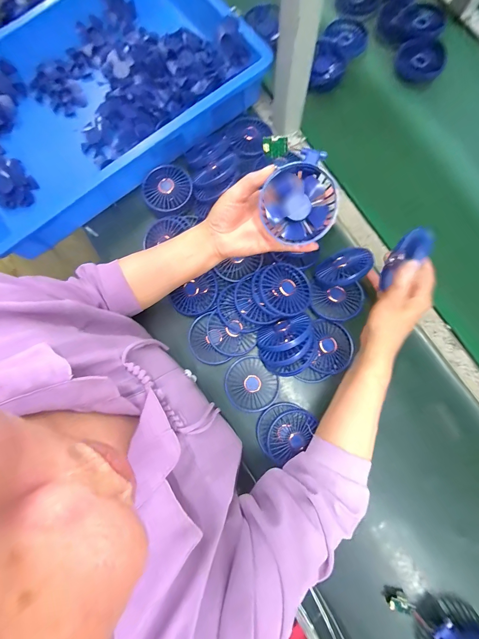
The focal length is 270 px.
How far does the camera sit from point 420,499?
0.428 m

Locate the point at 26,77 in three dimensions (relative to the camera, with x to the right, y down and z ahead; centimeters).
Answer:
(-42.1, -47.7, 53.8)

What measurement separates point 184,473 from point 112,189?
0.467 meters

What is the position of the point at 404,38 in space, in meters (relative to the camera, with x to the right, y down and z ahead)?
(0.318, -0.543, 0.527)

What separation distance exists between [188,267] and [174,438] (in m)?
0.238

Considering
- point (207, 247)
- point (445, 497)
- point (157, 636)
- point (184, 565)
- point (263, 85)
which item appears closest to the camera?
point (157, 636)

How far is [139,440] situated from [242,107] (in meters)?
0.568

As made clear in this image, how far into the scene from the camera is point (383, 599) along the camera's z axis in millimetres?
387

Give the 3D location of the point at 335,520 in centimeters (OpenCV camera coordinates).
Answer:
(11.0, 23.0, 31.3)

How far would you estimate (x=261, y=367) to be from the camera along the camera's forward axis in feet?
1.506

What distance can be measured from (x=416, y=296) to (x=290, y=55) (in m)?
0.376

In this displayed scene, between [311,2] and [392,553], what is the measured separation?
74.3cm

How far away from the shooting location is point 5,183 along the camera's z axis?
0.511 metres

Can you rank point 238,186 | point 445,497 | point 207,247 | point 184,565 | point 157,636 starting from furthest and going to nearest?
point 445,497 → point 207,247 → point 238,186 → point 184,565 → point 157,636

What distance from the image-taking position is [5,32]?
0.498 meters

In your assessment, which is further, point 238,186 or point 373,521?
point 373,521

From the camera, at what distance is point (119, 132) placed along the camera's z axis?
501mm

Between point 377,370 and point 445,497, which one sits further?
point 445,497

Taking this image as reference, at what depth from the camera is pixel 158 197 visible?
481 millimetres

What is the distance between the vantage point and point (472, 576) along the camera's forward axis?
39.9 centimetres

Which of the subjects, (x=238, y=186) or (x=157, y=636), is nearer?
(x=157, y=636)

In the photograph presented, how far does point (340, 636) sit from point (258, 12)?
1.062 m

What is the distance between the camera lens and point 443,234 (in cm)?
63.2
